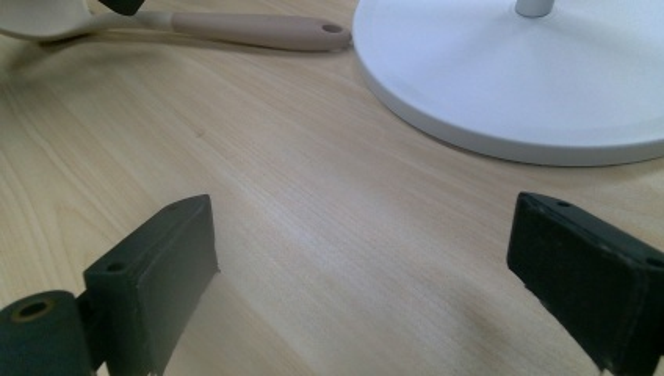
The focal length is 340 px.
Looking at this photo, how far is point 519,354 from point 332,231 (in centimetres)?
8.0

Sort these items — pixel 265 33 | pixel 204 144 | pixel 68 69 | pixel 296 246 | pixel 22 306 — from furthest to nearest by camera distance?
pixel 68 69 → pixel 265 33 → pixel 204 144 → pixel 296 246 → pixel 22 306

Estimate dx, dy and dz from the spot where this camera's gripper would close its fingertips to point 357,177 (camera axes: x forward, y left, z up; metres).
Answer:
(0.049, -0.004, 0.011)

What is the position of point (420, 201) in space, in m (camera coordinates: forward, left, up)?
(0.150, -0.039, -0.006)

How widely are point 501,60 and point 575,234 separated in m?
0.134

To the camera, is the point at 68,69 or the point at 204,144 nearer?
the point at 204,144

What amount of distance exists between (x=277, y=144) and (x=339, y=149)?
0.033 metres

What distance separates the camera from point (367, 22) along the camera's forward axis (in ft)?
0.691

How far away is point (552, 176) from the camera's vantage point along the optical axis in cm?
14.7

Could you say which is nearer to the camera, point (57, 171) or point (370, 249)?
point (370, 249)

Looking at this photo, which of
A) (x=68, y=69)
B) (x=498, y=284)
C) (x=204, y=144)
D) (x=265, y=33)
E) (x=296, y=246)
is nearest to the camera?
(x=498, y=284)

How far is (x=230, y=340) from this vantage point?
129mm

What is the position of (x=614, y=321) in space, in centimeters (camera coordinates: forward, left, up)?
(6.4, -5.4, -2.6)

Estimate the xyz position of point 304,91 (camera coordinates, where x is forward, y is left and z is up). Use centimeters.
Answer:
(20.1, 1.6, 5.7)

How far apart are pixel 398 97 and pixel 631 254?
126mm

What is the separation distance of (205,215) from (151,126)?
0.146 metres

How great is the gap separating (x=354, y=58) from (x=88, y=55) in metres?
0.212

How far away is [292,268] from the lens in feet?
0.464

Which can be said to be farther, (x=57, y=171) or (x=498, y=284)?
(x=57, y=171)

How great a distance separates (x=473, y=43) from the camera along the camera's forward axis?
186 mm

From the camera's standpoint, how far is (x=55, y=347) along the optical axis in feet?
0.168

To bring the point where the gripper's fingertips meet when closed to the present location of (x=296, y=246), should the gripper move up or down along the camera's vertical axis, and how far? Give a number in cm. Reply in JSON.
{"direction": "down", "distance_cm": 1.9}

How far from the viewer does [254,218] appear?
15.8 cm

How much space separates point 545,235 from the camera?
0.081 meters

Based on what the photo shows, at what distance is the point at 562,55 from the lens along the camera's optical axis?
171 mm

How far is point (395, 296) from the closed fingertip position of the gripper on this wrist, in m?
0.042

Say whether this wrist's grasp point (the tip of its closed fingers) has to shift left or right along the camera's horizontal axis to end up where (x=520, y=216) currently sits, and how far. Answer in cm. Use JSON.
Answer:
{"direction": "right", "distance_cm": 4.1}
